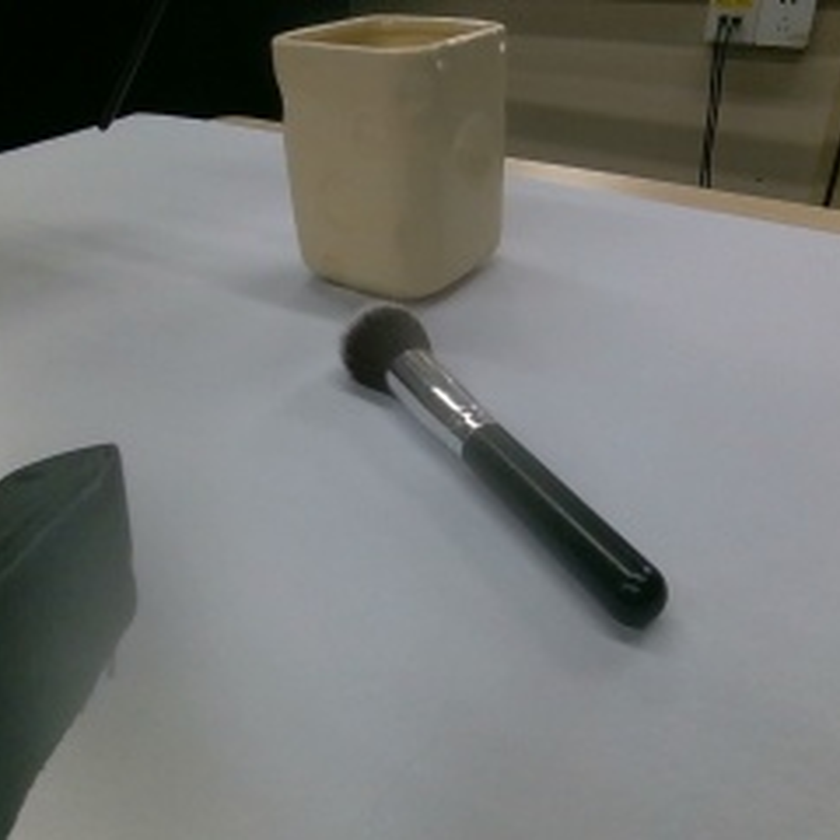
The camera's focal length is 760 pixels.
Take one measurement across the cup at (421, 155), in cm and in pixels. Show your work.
Real size: about 9.6 cm
Edges: (288, 155), (502, 155)
Apparent size = 502 - 288 = 214 px
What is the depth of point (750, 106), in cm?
137.7
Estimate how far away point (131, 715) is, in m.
0.182
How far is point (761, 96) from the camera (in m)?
1.359
